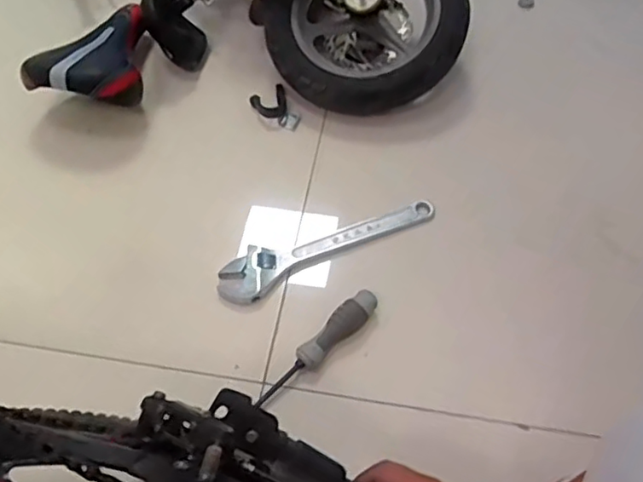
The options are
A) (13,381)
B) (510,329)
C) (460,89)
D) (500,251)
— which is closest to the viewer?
(13,381)

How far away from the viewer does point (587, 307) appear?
817 millimetres

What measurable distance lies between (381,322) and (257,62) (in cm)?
47.6

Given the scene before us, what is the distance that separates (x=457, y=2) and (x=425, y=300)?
0.46 m

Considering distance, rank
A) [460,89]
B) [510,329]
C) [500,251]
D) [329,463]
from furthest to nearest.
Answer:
[460,89]
[500,251]
[510,329]
[329,463]

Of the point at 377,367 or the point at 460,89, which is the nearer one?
the point at 377,367

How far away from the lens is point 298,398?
68.1 cm

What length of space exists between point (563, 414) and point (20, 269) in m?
0.69

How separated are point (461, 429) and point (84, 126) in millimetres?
676

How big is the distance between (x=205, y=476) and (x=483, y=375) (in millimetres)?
438

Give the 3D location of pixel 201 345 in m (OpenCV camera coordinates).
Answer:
(-0.141, 0.123, 0.724)

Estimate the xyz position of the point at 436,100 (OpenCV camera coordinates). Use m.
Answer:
(0.179, -0.219, 0.965)

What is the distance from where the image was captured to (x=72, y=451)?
1.266 ft

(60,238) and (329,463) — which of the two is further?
(60,238)

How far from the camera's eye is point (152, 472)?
37.8cm

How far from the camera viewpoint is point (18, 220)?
828 mm

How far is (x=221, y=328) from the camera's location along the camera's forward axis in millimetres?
739

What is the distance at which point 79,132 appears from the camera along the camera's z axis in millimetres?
914

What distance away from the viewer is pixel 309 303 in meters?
0.75

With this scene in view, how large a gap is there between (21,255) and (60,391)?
203 millimetres

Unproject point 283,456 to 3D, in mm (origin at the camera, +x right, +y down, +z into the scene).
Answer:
(-31, 174, 498)

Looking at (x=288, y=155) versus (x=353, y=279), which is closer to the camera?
(x=353, y=279)

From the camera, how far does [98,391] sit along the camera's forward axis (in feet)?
2.29
